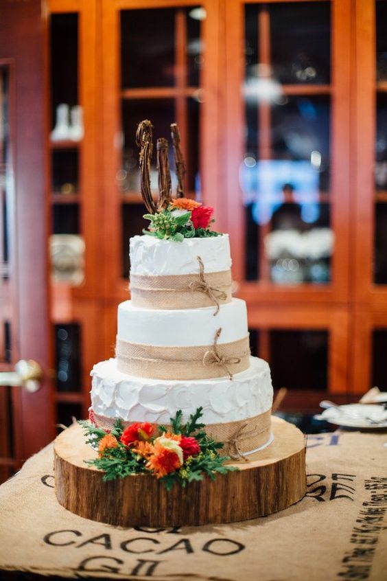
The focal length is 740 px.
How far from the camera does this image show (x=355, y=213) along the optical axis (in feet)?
10.3

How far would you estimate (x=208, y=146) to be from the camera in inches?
125

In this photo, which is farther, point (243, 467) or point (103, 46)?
point (103, 46)

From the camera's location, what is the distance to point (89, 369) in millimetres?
3229

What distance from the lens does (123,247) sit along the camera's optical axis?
3.30 metres

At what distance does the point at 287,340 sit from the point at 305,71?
1.17 metres

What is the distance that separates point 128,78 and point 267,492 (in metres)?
2.45

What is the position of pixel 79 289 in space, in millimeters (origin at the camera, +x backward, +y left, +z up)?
(-3279, 504, 5)

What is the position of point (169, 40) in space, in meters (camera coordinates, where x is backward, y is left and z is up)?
(-3.24, 0.10, 1.09)

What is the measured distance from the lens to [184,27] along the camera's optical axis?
3184mm

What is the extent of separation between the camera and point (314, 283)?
10.5 feet

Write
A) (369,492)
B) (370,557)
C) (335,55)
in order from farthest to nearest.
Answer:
(335,55) → (369,492) → (370,557)

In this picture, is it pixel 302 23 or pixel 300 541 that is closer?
pixel 300 541

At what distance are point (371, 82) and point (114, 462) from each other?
2.32 m

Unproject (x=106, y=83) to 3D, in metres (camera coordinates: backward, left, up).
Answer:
(-3.20, 0.38, 0.90)

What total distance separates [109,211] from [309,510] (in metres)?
2.15

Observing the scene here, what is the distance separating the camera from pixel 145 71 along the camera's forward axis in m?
3.31

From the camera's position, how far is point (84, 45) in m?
3.20

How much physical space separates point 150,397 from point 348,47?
2233 mm

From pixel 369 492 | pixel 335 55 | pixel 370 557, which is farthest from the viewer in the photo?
pixel 335 55

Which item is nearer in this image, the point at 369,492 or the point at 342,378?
the point at 369,492

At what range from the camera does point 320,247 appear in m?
3.21

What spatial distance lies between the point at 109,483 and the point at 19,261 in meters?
1.31
